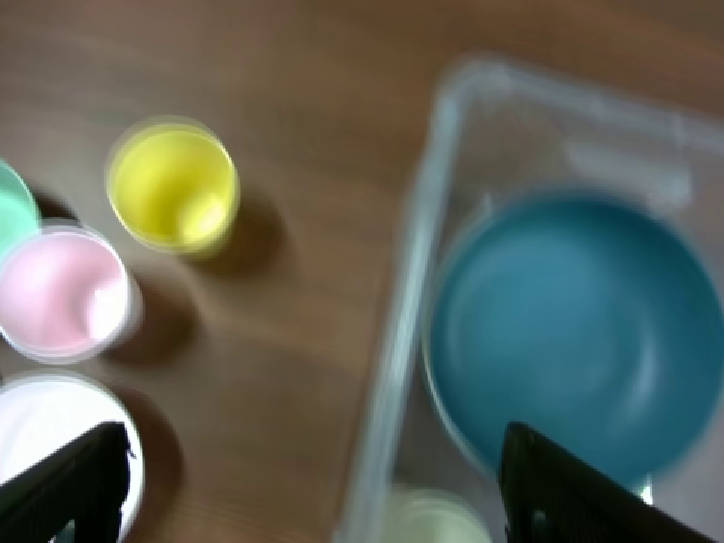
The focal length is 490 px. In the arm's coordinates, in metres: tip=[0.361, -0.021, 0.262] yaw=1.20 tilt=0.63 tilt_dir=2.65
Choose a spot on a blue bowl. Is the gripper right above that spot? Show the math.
Blue bowl: at (576, 329)
Where the gripper would land: (282, 380)
Offset right in the picture ≈ 0.220 m
Offset up in the picture ≈ 0.041 m
Picture right, in the arm's axes = (cos(yaw), sin(yaw)) = (cos(1.20), sin(1.20)) = (0.362, 0.932)
Picture up, in the arm's axes = (-sin(yaw), cos(yaw)) = (-0.932, 0.362)
Move = offset right × picture right + offset up × picture up = 0.220 × (0.362, 0.932) + 0.041 × (-0.932, 0.362) = (0.041, 0.220) m
New position = tip + move = (0.361, -0.021) + (0.041, 0.220) = (0.402, 0.199) m
Distance to move = √(0.041² + 0.220²) = 0.224 m
Lined up (within 0.02 m)? 0.224 ≥ 0.02, so no
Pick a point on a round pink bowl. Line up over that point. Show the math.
Round pink bowl: at (64, 303)
Where the gripper would land: (282, 380)
Offset right in the picture ≈ -0.158 m
Offset up in the picture ≈ 0.052 m
Picture right, in the arm's axes = (cos(yaw), sin(yaw)) = (cos(1.20), sin(1.20)) = (0.362, 0.932)
Picture up, in the arm's axes = (-sin(yaw), cos(yaw)) = (-0.932, 0.362)
Move = offset right × picture right + offset up × picture up = -0.158 × (0.362, 0.932) + 0.052 × (-0.932, 0.362) = (-0.106, -0.128) m
New position = tip + move = (0.361, -0.021) + (-0.106, -0.128) = (0.255, -0.149) m
Distance to move = √((-0.106)² + (-0.128)²) = 0.166 m
Already lined up (within 0.02 m)? 0.166 ≥ 0.02, so no
